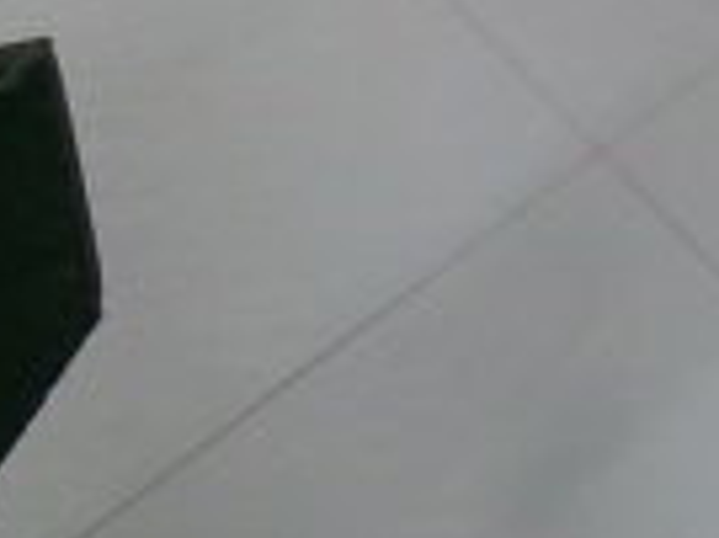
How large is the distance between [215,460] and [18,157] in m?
0.105

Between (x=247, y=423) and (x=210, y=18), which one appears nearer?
(x=247, y=423)

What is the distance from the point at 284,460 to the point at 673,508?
0.061 m

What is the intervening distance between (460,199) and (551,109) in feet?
0.084

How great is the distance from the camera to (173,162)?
8.10 inches

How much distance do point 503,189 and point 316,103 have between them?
0.121 ft

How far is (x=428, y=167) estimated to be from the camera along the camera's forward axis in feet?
0.674

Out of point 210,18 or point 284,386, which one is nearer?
point 284,386

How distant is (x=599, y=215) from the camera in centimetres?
20.1

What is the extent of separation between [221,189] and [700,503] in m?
0.095

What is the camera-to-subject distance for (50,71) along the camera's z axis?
0.088 meters

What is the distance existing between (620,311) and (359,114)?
5.9cm

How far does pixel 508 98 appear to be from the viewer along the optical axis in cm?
21.1

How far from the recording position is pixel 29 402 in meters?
0.088

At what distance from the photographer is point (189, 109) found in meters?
0.210

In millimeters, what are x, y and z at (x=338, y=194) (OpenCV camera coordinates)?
(-3, -13, 203)

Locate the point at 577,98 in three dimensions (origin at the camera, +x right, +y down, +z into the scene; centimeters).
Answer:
(4.1, -3.2, 21.1)

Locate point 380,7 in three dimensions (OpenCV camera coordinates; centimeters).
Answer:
(0.5, -5.0, 22.0)

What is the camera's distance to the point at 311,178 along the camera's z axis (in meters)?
0.204

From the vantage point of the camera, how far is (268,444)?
0.605 feet
